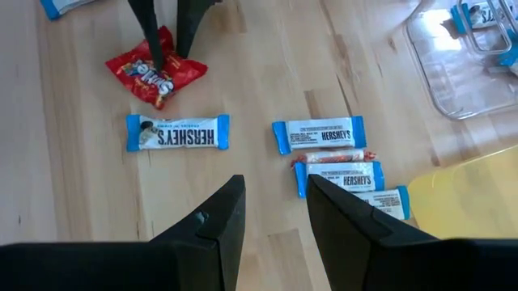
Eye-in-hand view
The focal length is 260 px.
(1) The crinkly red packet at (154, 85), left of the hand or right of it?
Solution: left
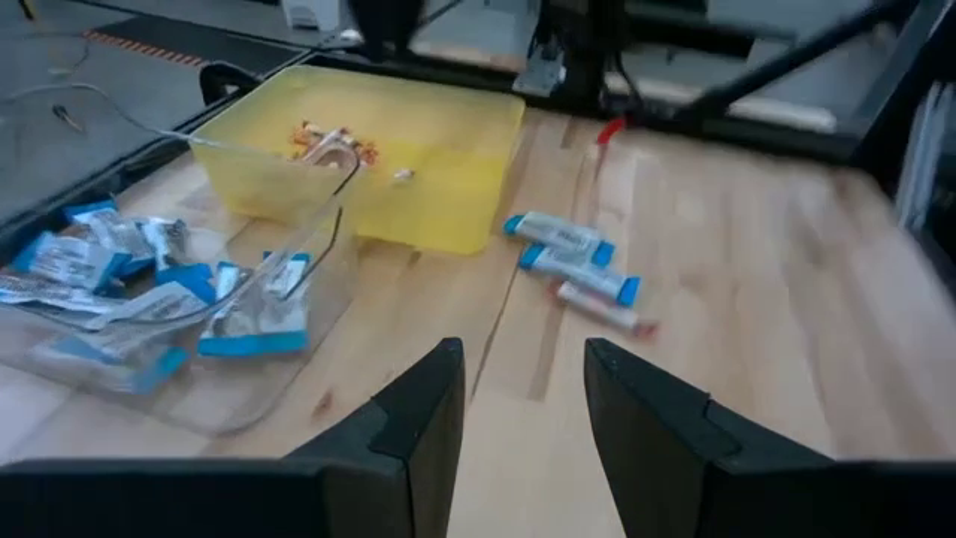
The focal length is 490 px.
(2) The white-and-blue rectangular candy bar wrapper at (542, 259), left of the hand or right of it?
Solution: right
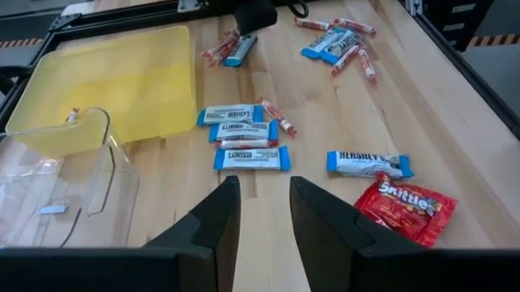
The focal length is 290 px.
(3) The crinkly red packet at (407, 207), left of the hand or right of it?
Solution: right
